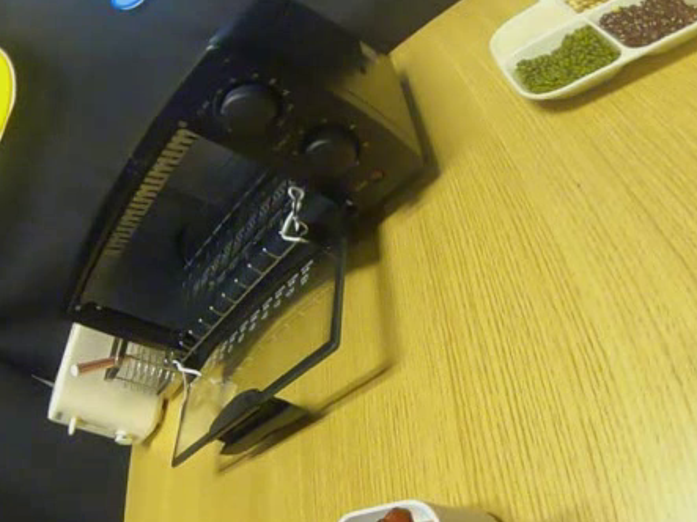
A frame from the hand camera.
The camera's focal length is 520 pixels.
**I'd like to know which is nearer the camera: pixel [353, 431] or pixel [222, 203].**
Pixel [353, 431]

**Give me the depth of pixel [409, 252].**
334 mm

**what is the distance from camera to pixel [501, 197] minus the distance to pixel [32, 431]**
-780 mm

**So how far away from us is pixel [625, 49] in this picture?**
243 mm

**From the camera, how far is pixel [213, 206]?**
566 mm

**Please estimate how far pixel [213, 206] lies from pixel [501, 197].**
368 mm

